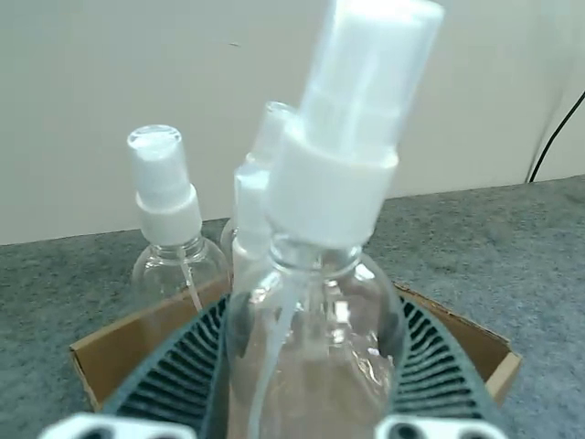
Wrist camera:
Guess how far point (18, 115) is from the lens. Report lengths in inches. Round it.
12 inches.
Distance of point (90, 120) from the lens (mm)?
324 millimeters.
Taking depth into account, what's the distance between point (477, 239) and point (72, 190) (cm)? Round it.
34 centimeters.
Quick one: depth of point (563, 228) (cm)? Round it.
36 centimeters.
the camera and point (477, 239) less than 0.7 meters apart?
Yep.
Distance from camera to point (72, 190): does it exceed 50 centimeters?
Nope.
